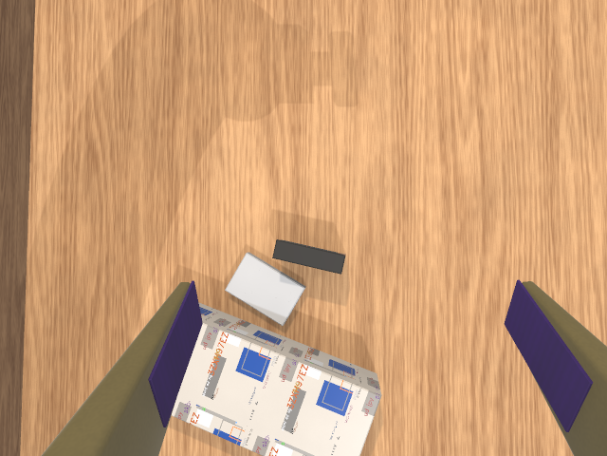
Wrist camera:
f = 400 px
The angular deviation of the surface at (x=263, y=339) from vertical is 0°.
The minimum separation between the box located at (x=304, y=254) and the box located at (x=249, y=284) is 1.0 centimetres.
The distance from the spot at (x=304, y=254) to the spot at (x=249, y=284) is 5.9 centimetres.
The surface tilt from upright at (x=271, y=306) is 90°.
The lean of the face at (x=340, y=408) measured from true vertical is 90°.
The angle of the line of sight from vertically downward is 7°.
